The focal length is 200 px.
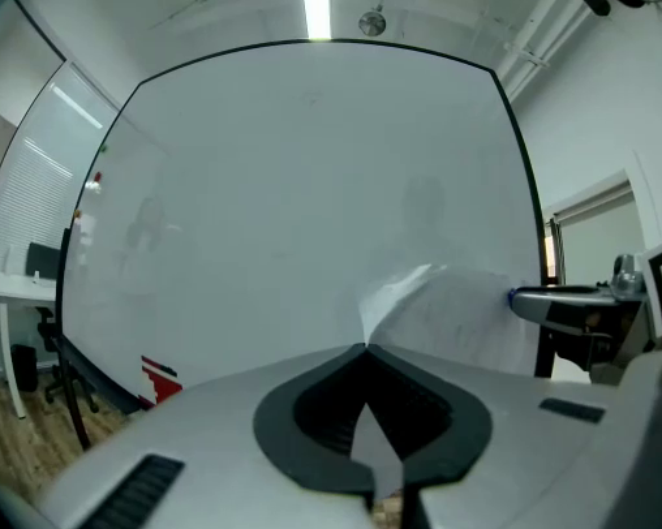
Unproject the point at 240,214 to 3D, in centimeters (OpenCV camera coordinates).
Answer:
(-12.5, -6.7, 25.7)

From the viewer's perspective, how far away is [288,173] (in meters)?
0.264

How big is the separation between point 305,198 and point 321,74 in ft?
0.964

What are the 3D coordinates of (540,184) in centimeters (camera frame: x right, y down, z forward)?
(173.9, -66.0, 101.5)

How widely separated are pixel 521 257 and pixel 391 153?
276 mm

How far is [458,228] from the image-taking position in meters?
0.243

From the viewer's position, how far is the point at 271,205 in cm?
25.8

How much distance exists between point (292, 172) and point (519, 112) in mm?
2391

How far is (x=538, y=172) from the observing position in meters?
1.007

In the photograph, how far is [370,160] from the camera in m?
0.267

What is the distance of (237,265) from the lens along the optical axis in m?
0.249

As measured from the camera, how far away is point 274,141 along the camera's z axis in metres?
0.273

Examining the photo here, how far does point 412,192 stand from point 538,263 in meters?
0.260

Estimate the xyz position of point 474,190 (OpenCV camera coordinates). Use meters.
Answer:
(0.227, -0.117, 0.248)

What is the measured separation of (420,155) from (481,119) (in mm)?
196

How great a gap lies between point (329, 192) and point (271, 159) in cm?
10.3

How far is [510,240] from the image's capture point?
234 millimetres

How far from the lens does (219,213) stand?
259 mm
